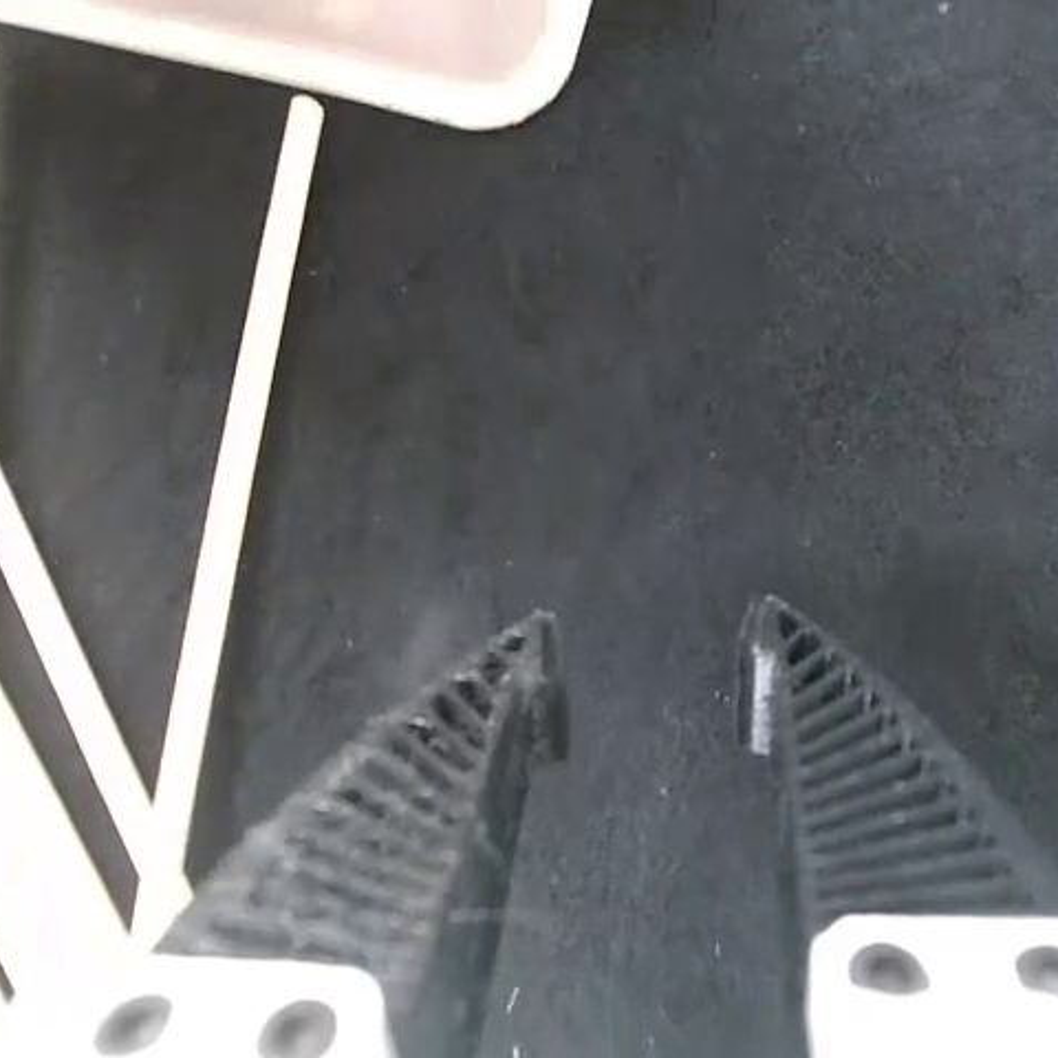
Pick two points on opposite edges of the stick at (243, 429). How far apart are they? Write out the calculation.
Real size ≈ 14.9 cm
Edges: (151, 930), (304, 98)
Size in the image = √((304 - 151)² + (930 - 98)²) = 846 px
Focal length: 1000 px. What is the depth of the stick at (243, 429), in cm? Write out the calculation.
Distance from the camera = focal length · real size / size in the image = 1000 · 14.9 / 846 = 17.6 cm
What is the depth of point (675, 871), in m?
0.165
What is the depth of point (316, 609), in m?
0.173
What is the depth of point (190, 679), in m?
0.171
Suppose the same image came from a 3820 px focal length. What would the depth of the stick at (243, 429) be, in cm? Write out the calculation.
Distance from the camera = focal length · real size / size in the image = 3820 · 14.9 / 846 = 67.3 cm
